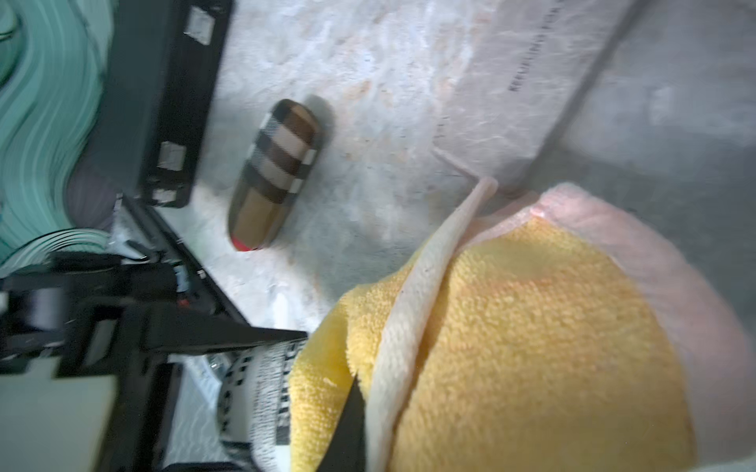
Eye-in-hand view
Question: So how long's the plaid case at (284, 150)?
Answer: approximately 15.6 cm

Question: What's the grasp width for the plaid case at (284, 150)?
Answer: approximately 6.0 cm

